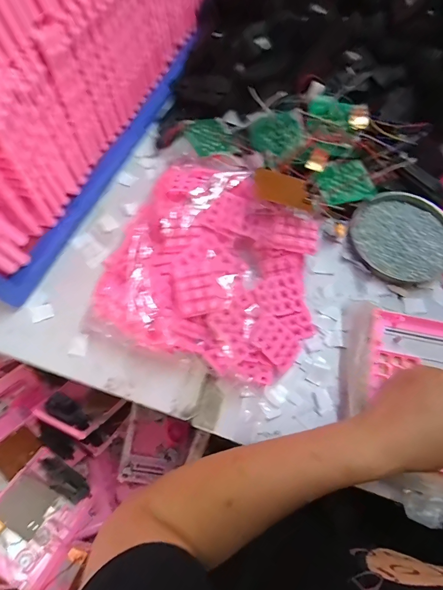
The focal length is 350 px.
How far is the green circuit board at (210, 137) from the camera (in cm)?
49.7
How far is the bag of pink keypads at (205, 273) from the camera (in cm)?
43.0
